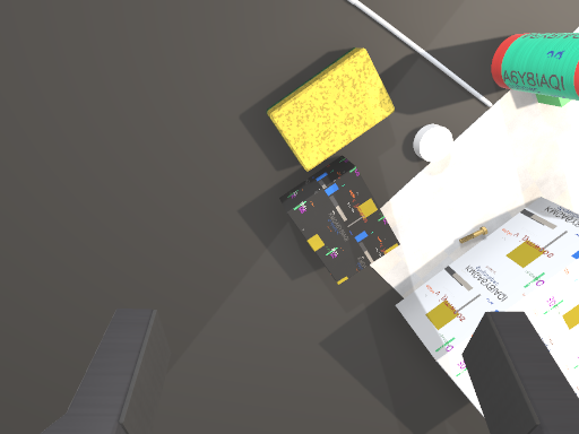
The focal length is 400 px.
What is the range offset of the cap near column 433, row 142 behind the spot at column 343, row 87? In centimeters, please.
5.4 centimeters
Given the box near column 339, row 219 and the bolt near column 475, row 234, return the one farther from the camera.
the bolt
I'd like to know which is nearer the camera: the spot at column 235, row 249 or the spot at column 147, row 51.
the spot at column 147, row 51
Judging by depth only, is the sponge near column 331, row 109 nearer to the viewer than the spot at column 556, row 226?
yes
